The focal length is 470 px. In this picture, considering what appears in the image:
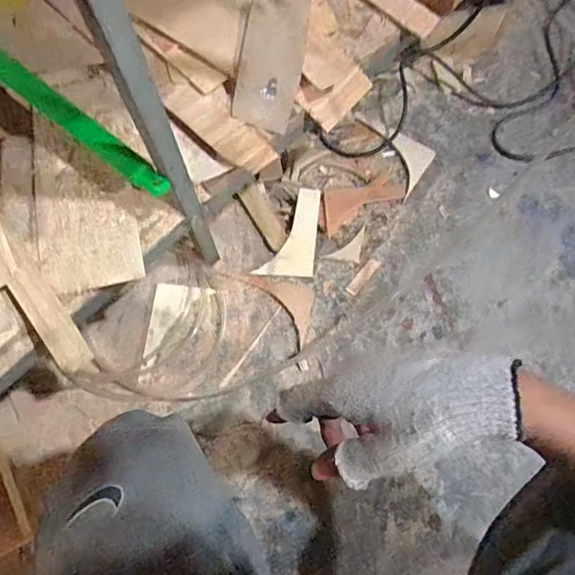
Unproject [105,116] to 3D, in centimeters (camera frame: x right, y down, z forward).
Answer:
(-22.3, -20.9, 57.4)

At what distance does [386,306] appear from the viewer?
0.710 m

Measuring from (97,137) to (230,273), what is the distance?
28.2 centimetres

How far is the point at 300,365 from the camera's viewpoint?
680 mm

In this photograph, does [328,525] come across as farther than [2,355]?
Yes

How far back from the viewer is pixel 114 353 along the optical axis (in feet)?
2.232

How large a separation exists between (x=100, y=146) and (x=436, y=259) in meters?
0.500

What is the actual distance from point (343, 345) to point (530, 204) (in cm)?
37.7

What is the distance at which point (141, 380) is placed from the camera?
665 millimetres

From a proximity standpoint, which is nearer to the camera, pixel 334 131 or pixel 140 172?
pixel 140 172

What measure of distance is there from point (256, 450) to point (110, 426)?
34.4 cm

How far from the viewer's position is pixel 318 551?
0.601m

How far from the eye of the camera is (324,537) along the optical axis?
60.5cm

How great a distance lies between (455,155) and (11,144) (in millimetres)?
665

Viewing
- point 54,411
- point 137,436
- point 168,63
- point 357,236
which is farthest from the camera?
point 357,236

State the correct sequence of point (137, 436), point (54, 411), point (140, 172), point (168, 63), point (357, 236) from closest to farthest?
point (137, 436) < point (140, 172) < point (168, 63) < point (54, 411) < point (357, 236)

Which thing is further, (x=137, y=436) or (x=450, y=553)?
(x=450, y=553)

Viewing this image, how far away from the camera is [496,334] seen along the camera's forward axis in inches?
27.45

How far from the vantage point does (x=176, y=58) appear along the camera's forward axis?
575 millimetres

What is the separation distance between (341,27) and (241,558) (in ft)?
2.076

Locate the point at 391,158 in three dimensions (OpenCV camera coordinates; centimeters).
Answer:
(17.7, -21.9, 80.1)

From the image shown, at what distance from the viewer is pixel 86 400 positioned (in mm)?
666

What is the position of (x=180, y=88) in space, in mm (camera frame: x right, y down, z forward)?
(-131, -243, 576)
